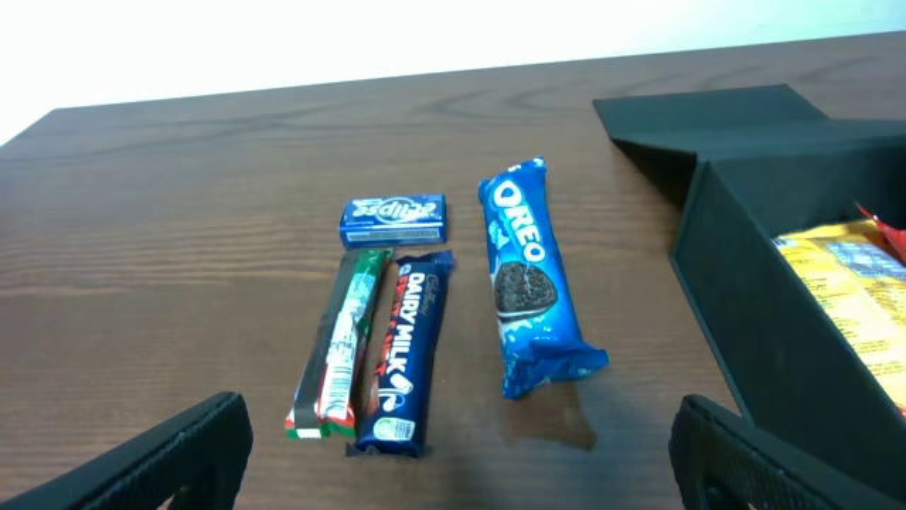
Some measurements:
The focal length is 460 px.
<question>Tap the Oreo packet at (548, 356) on its side nearest the dark blue wrapper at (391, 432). Does it scoot right or left as the camera sees it?</question>
<answer>right</answer>
<question>If the yellow packet at (851, 274) slid straight away from the gripper, which way would it move across this image, right or left?</question>
<answer>right</answer>
<question>Using column numbers that increase to the right, is the column of the Oreo packet at (548, 356) the bigger number compared with the yellow packet at (851, 274)?</question>
<answer>no</answer>
